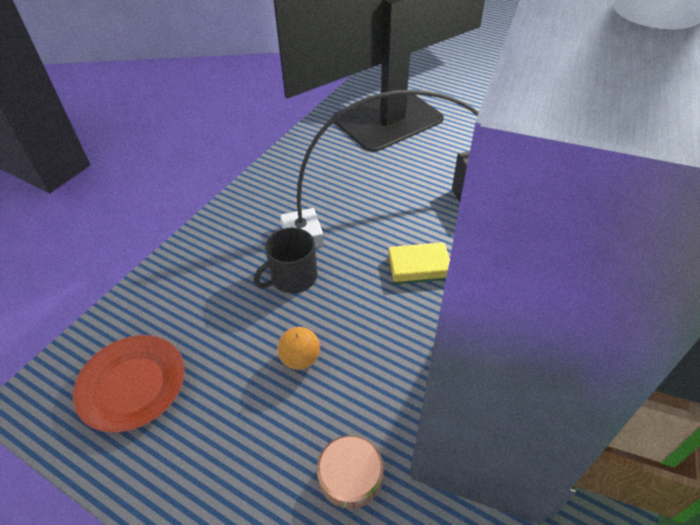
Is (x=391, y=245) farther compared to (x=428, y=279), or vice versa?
(x=391, y=245)

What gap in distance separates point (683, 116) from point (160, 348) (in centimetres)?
74.5

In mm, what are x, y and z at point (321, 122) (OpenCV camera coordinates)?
(-66, -325, 1246)

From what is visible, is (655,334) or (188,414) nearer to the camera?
(655,334)

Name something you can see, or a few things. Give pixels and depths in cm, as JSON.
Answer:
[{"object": "can", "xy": [350, 472], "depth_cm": 67.8}, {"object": "mug", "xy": [290, 250], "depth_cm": 94.8}]

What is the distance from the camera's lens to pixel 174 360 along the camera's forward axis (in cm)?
81.3

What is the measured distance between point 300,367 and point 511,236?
50.4 centimetres

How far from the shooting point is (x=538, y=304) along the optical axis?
384mm

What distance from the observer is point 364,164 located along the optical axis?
114.2 centimetres

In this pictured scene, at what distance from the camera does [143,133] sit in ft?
8.044

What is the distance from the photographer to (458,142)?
1.187 meters

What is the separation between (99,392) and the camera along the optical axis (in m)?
0.790

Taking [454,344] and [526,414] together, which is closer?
[454,344]

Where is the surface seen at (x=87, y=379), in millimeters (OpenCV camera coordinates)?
(-388, 173, 796)

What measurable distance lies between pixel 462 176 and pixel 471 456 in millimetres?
569

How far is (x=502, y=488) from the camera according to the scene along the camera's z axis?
24.73 inches

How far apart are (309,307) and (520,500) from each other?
0.426 metres

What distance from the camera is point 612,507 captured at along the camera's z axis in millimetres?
679
